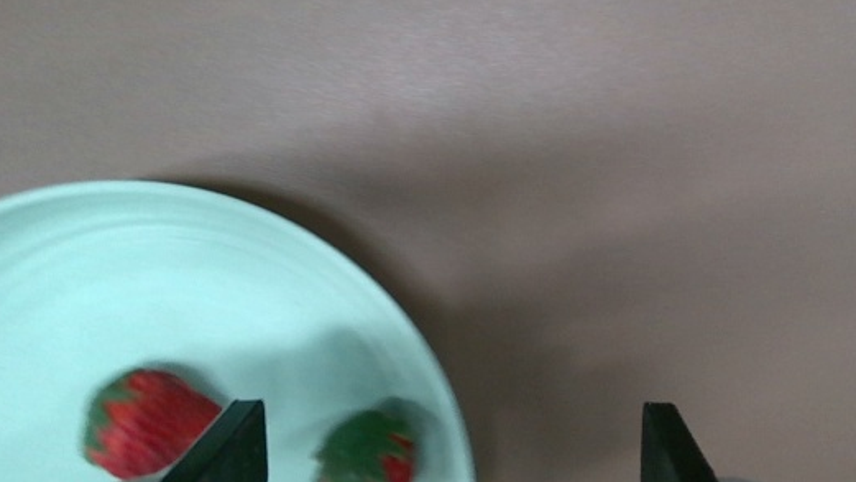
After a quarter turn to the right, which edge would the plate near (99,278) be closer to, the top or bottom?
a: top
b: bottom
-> a
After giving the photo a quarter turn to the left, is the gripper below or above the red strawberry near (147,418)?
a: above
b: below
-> a
